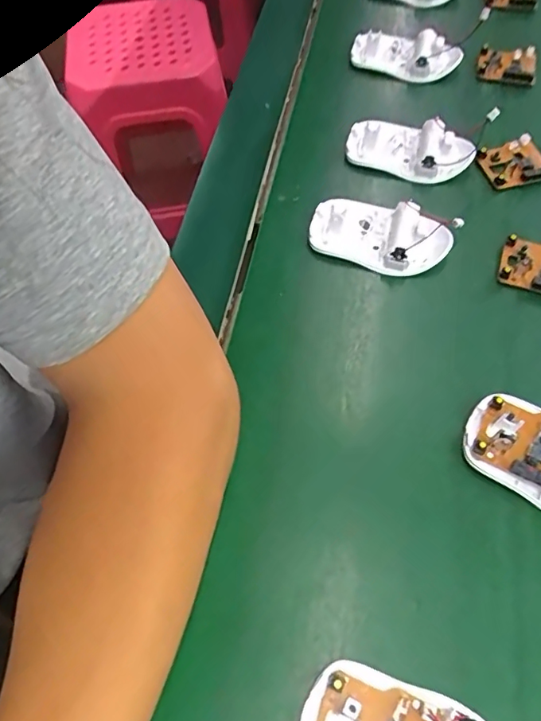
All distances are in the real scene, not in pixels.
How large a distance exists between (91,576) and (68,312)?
0.108m

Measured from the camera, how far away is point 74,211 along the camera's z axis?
0.208m

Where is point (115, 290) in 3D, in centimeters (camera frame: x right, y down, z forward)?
(-6.6, -3.0, 21.7)

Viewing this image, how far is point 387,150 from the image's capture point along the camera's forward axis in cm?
40.5

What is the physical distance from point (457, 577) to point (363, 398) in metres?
0.120

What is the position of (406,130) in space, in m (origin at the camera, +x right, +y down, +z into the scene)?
(0.111, -0.188, 0.416)

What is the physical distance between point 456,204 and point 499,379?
5.85 inches

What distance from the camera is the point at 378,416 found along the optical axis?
13.22 inches

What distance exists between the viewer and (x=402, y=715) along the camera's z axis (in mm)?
225

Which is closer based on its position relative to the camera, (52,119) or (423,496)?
(52,119)

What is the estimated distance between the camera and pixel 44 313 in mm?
209

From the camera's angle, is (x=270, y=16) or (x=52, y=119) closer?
(x=52, y=119)

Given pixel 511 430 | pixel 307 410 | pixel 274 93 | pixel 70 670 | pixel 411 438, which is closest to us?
pixel 70 670

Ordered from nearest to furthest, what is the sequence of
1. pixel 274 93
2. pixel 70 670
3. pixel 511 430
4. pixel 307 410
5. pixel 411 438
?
pixel 70 670, pixel 511 430, pixel 411 438, pixel 307 410, pixel 274 93

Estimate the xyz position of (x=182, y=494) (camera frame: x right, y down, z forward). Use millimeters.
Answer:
(-39, 59, 223)

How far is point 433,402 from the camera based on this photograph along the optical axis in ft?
1.052

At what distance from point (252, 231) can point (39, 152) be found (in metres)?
0.192

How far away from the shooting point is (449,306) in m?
0.343

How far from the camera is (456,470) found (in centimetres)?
29.7

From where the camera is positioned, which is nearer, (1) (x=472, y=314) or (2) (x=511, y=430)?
(2) (x=511, y=430)

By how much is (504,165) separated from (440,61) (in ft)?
0.419

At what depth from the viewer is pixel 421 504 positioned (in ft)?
0.999

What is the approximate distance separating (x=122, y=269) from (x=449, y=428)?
212mm
